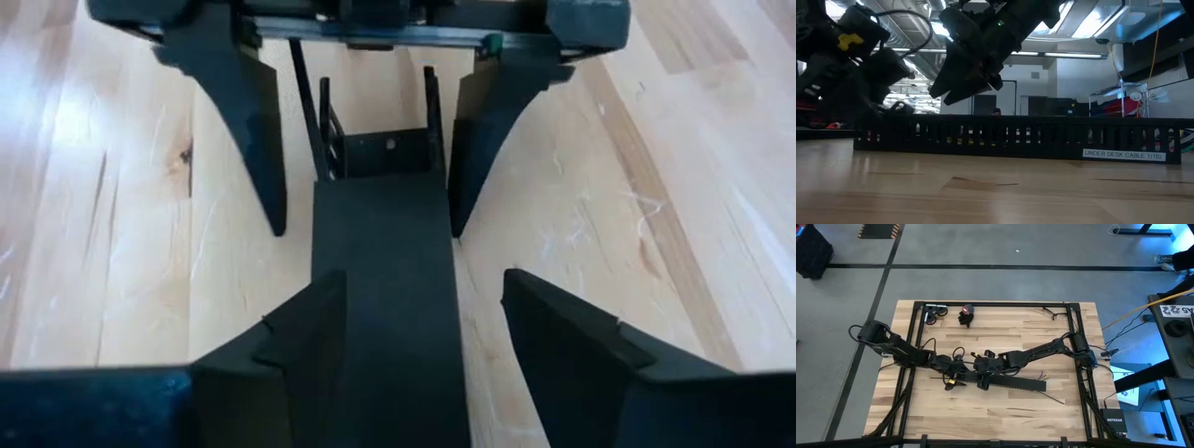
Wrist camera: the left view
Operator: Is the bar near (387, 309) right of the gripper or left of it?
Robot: Left, judging by the image.
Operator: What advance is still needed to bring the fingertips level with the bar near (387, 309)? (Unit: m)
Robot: 0.019 m in the pointing direction.
